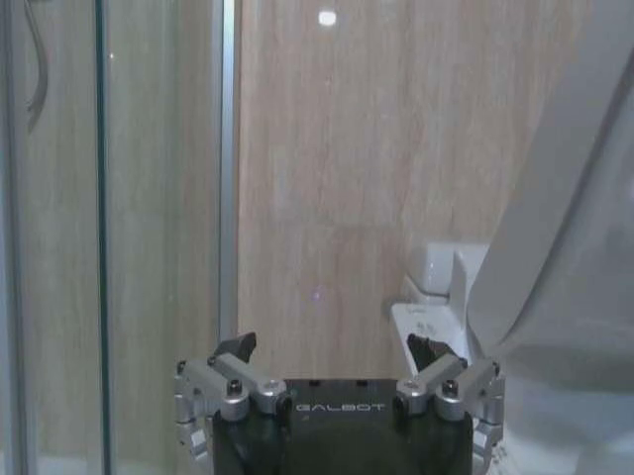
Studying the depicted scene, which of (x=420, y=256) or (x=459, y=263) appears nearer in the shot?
(x=459, y=263)

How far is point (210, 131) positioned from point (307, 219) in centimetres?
23.9

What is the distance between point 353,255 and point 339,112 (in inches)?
9.05

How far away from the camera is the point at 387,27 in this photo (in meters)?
0.674

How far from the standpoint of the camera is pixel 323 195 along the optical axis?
0.683m

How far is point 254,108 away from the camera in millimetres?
683

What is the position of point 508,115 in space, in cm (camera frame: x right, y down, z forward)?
(40.2, -20.5, 67.5)

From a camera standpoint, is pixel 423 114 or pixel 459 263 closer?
pixel 459 263

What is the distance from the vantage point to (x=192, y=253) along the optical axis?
66.8 cm

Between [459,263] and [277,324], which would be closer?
[459,263]

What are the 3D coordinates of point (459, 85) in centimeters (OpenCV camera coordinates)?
(29.6, -25.2, 67.4)

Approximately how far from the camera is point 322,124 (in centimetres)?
68.1

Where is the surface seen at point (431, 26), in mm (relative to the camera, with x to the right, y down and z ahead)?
(236, -344, 671)

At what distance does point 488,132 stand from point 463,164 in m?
0.075

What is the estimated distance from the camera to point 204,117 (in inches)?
25.69

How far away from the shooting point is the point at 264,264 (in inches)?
26.87

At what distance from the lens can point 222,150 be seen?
2.174ft

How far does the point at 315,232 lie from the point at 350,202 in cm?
8.7

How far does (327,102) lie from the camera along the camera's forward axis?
680 mm

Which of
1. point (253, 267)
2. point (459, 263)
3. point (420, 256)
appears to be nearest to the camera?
point (459, 263)

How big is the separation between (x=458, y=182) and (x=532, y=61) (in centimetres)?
24.7

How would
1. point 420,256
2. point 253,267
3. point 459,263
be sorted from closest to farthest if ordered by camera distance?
point 459,263, point 420,256, point 253,267

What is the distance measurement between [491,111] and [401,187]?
0.742 ft
